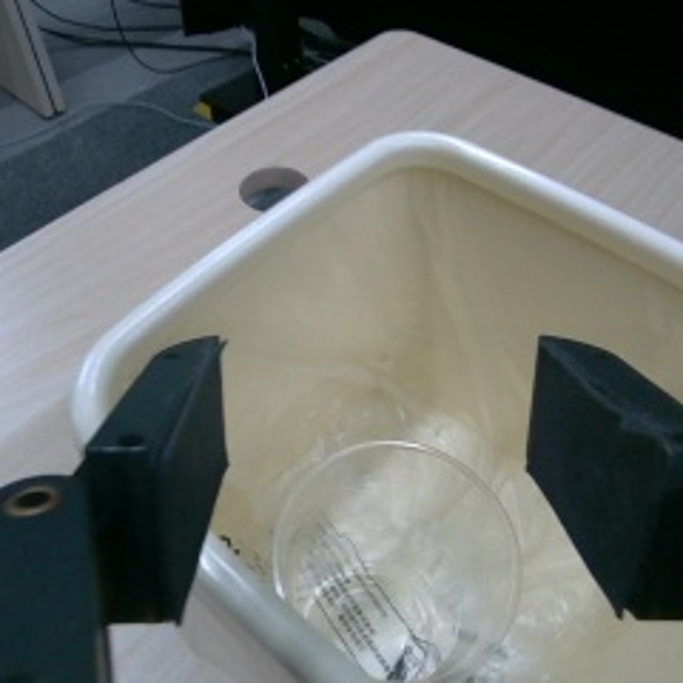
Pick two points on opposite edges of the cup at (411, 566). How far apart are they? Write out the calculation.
True span: about 10.7 cm
Edge pixels: (306, 473), (500, 645)
Span in the image = sqrt((500 - 306)^2 + (645 - 473)^2) = 259 px
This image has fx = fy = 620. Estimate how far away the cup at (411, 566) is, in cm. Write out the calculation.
Depth = focal length * true span / span in the image = 620 * 10.7 / 259 = 25.6 cm
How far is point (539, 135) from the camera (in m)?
0.48
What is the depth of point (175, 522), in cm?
7.6
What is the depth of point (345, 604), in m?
0.26
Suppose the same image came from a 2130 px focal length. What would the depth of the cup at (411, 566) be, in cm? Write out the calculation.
Depth = focal length * true span / span in the image = 2130 * 10.7 / 259 = 88.0 cm
